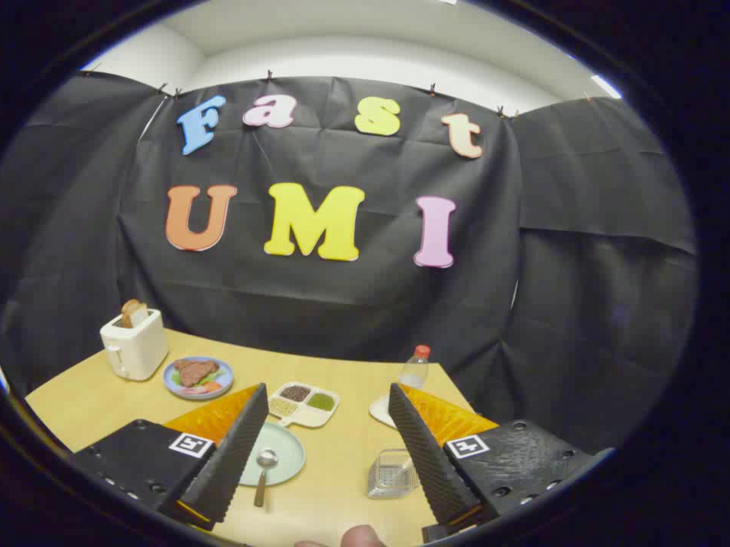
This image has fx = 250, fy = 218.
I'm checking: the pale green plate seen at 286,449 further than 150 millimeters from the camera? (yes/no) Yes
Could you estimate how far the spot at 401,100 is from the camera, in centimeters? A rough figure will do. 81 centimeters
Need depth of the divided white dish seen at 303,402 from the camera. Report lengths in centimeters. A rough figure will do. 49 centimeters
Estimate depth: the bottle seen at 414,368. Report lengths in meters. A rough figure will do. 0.48 meters
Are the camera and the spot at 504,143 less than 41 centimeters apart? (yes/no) No
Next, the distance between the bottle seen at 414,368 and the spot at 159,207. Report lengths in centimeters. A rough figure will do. 107 centimeters
